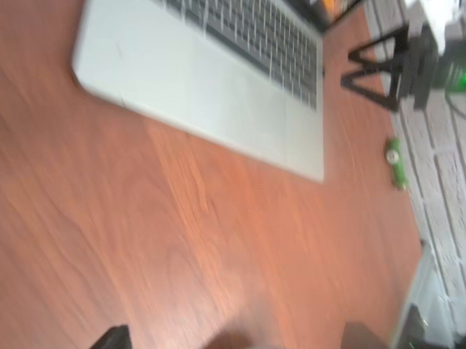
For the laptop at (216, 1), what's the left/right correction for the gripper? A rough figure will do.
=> Estimate: 2 centimeters left.
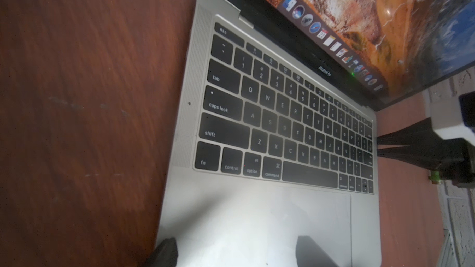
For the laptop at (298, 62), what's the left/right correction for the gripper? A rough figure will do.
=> Estimate: 6 centimeters right.
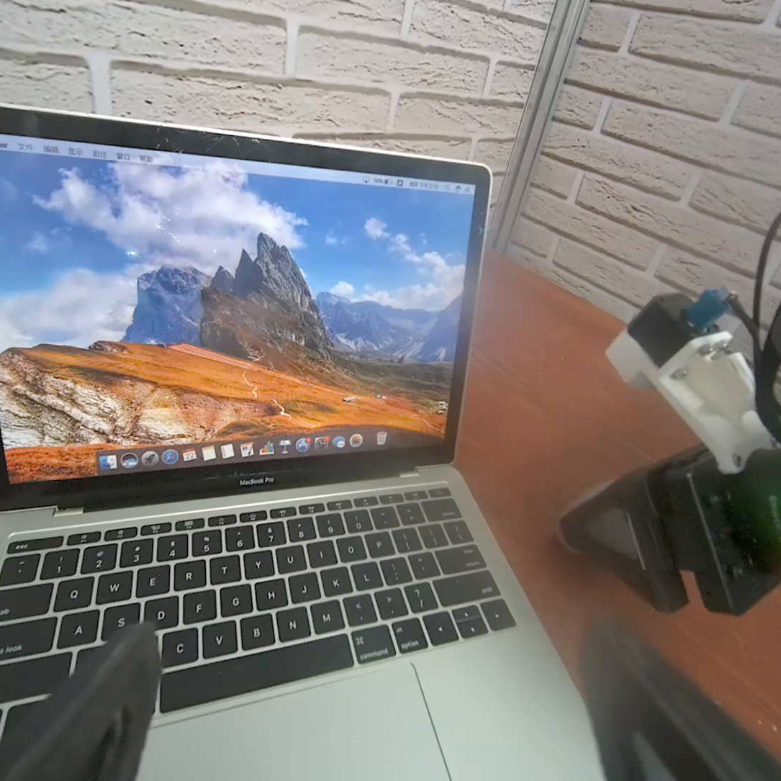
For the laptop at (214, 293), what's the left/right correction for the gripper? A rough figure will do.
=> Estimate: 10 centimeters left.
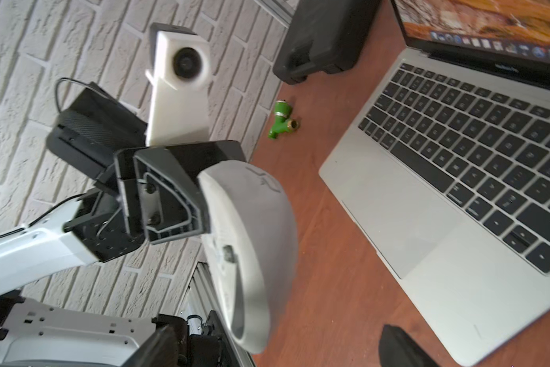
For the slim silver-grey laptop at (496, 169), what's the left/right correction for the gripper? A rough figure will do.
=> Estimate: 19 centimeters right.
